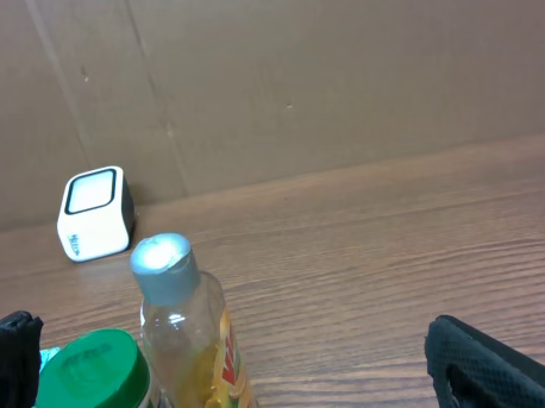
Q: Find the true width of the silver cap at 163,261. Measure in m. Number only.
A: 0.029
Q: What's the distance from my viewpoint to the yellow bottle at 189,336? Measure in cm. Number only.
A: 19.3
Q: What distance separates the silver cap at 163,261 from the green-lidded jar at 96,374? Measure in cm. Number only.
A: 10.7
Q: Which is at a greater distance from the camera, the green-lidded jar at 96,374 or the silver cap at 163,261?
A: green-lidded jar
